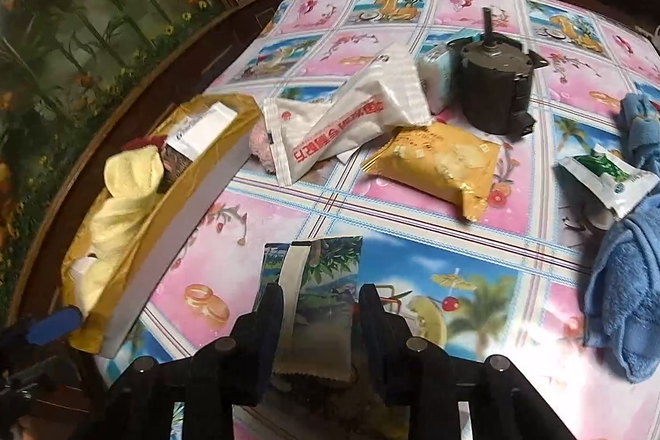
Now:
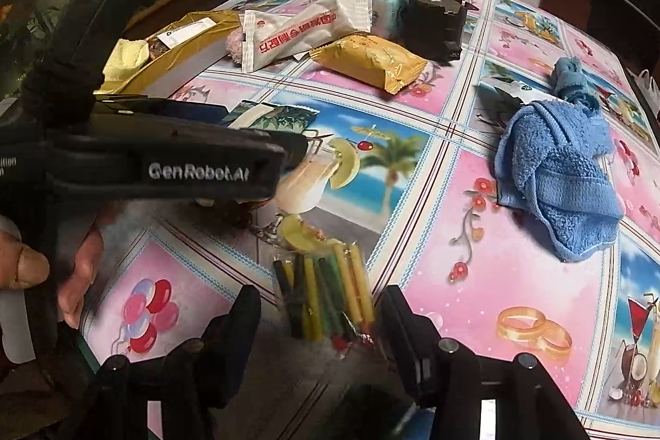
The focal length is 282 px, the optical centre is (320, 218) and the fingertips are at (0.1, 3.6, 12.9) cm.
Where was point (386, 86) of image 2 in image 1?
[464, 209]
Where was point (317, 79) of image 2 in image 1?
[374, 194]
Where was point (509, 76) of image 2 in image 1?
[581, 134]
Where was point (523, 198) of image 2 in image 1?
[609, 340]
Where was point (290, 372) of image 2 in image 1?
out of view
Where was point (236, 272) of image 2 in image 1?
out of view
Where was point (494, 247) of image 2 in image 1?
[577, 391]
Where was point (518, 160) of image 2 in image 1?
[610, 304]
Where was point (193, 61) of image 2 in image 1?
[217, 174]
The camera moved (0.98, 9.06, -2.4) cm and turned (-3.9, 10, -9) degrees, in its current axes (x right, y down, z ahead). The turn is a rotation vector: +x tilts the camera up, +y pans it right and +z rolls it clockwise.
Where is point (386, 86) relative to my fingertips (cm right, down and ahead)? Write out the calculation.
In image 1: (464, 209)
Lens distortion: too large to triangulate
Depth ≈ 18.1 cm
Right of the camera ≈ 4.7 cm
Down from the camera ≈ -9.4 cm
Offset = (right, down, depth) − fingertips = (4.7, -9.4, 18.1) − (0.1, 3.6, 12.9) = (4.6, -13.0, 5.2) cm
If I closed now, would that point be between the fingertips? no
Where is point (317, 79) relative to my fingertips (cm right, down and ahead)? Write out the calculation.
In image 1: (374, 194)
Lens distortion: too large to triangulate
Depth ≈ 21.6 cm
Right of the camera ≈ -0.3 cm
Down from the camera ≈ -11.7 cm
Offset = (right, down, depth) − fingertips = (-0.3, -11.7, 21.6) − (0.1, 3.6, 12.9) = (-0.4, -15.3, 8.7) cm
If I closed now, would that point be between the fingertips? no
